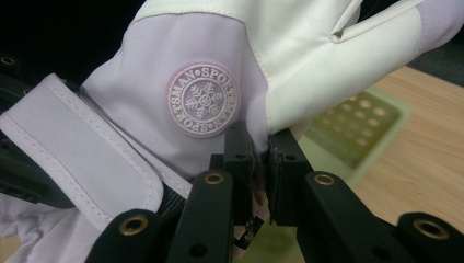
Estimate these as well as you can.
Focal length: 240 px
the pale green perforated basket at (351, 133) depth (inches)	11
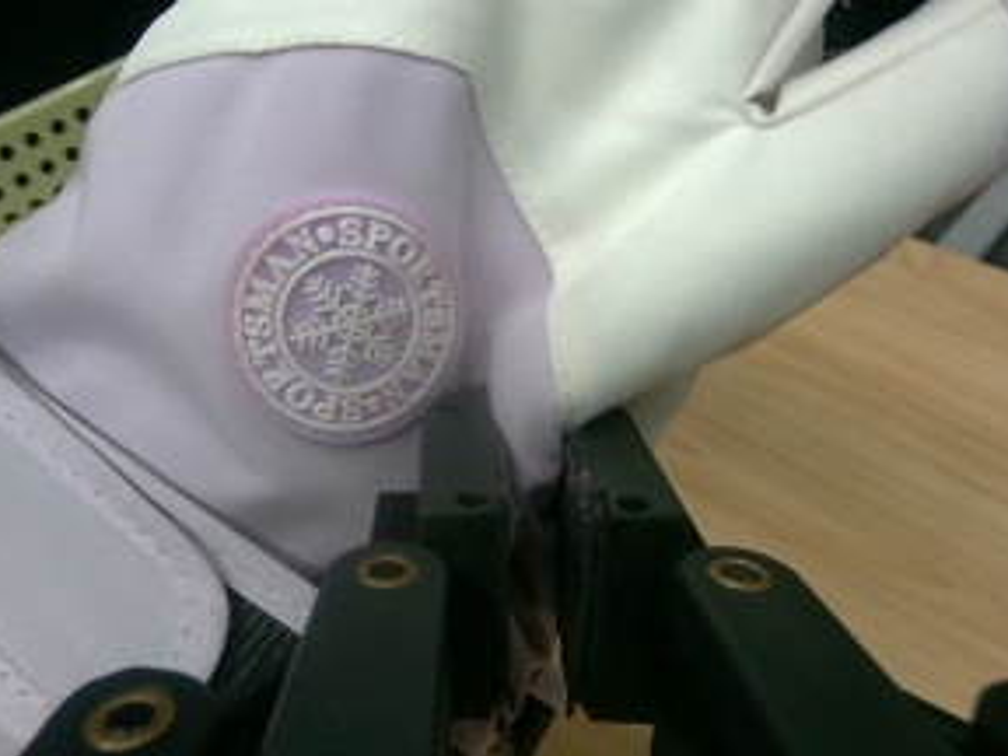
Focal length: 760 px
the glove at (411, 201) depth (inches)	4
